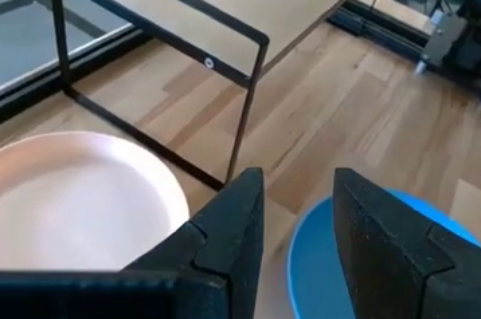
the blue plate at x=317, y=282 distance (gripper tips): 27.5 cm
